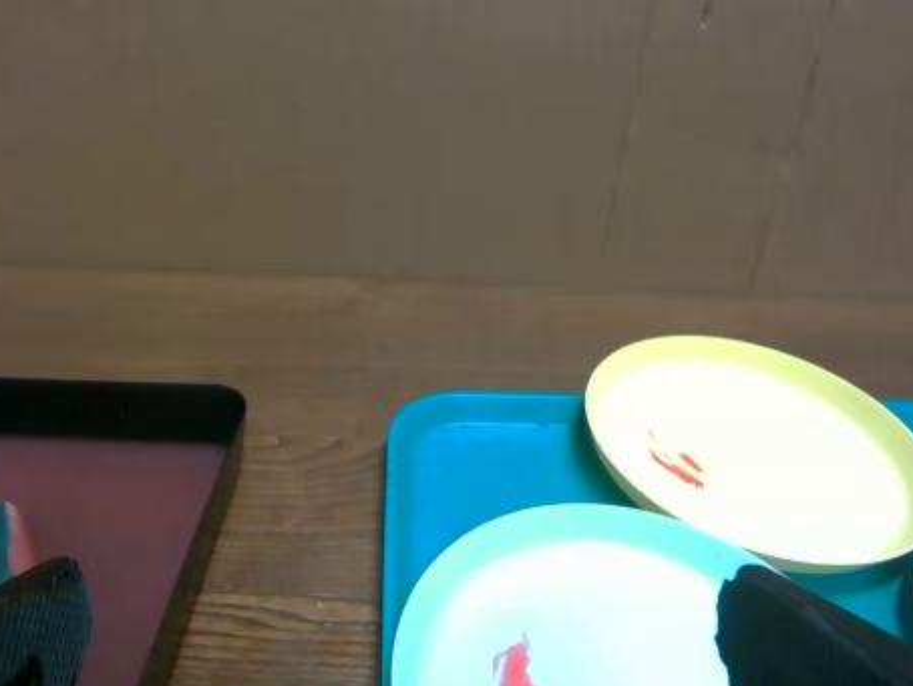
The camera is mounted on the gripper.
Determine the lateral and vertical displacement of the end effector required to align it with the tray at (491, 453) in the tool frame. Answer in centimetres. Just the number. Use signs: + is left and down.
(-5.1, 14.9)
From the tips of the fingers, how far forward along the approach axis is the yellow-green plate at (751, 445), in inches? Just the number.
10.3
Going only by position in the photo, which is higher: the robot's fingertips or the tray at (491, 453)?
The tray at (491, 453)
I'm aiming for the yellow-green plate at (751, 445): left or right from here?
right
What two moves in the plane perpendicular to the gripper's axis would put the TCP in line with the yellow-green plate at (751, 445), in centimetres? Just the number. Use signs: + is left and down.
(-20.9, 14.6)
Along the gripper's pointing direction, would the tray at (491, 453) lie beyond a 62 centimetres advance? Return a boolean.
False
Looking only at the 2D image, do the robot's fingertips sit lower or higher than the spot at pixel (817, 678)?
Higher
